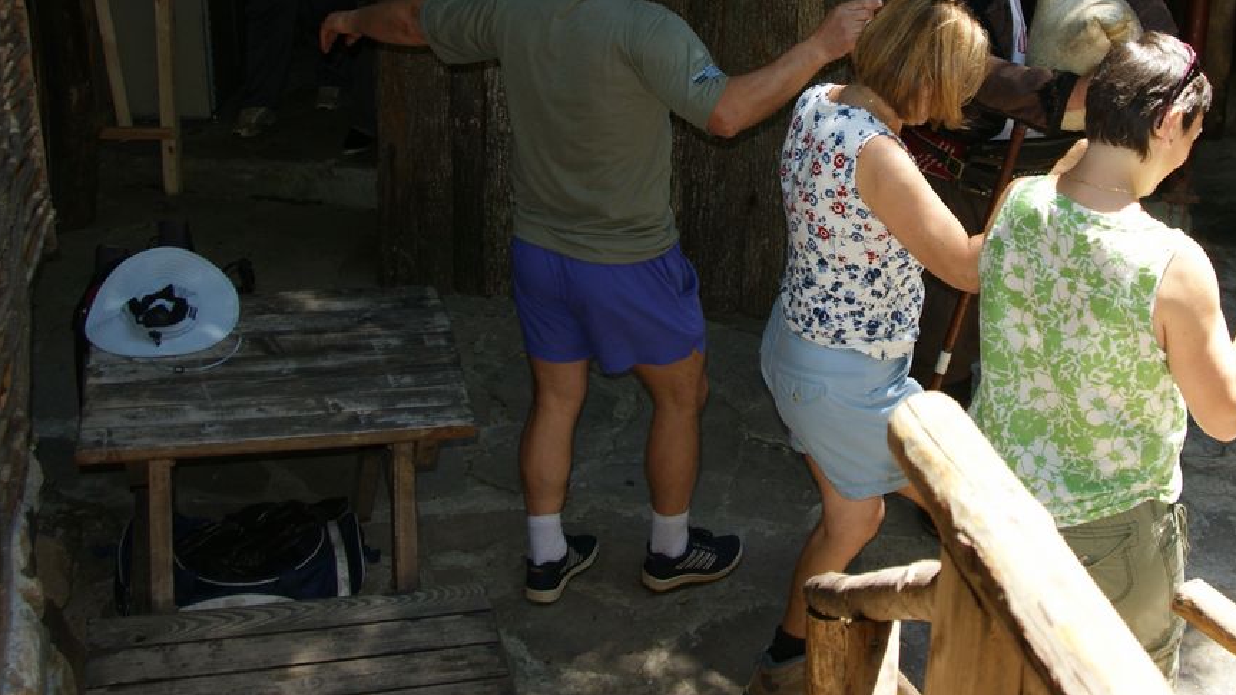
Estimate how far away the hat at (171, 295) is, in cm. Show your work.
Edge pixels: (89, 306), (240, 306)
Actual span ≈ 34.6 cm
Apparent span = 240 − 89 = 151 px
Focal length ≈ 1600 px
Depth = focal length × actual span ÷ apparent span = 1600 × 34.6 ÷ 151 = 366.6 cm
